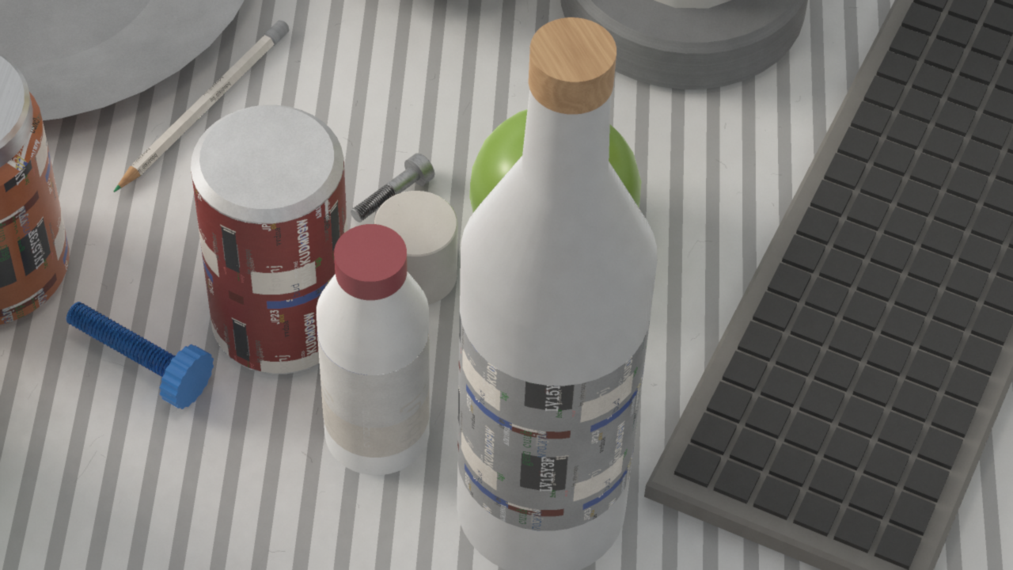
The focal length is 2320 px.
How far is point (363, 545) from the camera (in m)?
1.03
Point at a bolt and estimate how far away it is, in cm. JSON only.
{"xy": [410, 176], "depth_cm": 114.0}
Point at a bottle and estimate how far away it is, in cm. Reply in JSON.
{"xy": [373, 354], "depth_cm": 97.4}
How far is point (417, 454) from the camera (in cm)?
105.3
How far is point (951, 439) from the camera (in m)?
1.05
